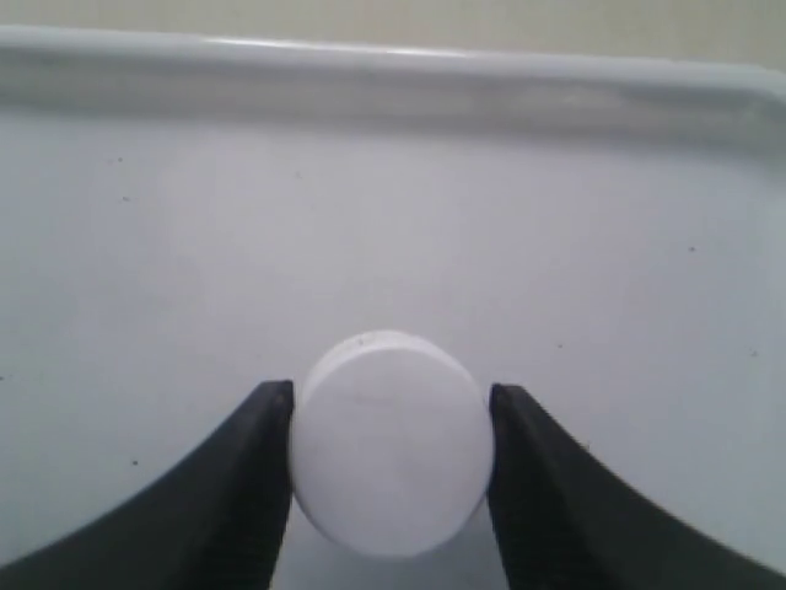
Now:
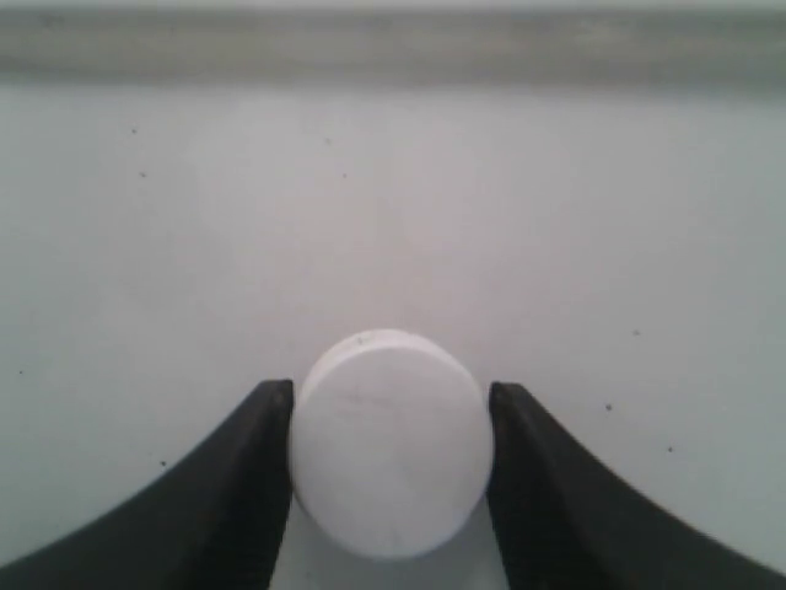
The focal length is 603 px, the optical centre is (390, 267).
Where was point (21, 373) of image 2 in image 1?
[21, 383]
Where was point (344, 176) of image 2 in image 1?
[324, 215]
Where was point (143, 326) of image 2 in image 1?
[138, 342]
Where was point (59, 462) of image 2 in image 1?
[55, 465]
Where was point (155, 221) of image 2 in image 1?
[153, 249]
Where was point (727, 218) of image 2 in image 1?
[640, 261]
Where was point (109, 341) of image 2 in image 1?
[106, 355]
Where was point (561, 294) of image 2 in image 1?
[506, 321]
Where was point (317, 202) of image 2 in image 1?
[299, 236]
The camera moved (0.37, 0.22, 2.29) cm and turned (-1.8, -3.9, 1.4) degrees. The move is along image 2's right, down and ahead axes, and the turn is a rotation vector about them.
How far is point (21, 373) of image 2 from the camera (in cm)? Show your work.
In image 1: (21, 383)
Lens distortion: small
Corrected for the turn = (21, 383) rotated by (1.8, 3.9, -1.4) degrees = (80, 368)
Shift in x = 80 − 21 = 59 px
Pixels from centre = 80 − 390 = -310 px
Depth = (focal length × move right − pixels from centre × move ahead) / shift = (603 × 0.37 − (-310) × 2.29) / 59 = (223.11 − (-709.9)) / 59 = 933.01 / 59 = 15.8 cm
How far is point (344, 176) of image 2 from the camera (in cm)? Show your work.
In image 1: (324, 215)
Lens distortion: small
Corrected for the turn = (324, 215) rotated by (1.8, 3.9, -1.4) degrees = (364, 197)
Shift in y = 197 − 176 = 21 px
Pixels from centre = 197 − 267 = -70 px
Depth = (focal length × move down − pixels from centre × move ahead) / shift = (603 × 0.22 − (-70) × 2.29) / 21 = (132.66 − (-160.3)) / 21 = 292.96 / 21 = 14.0 cm
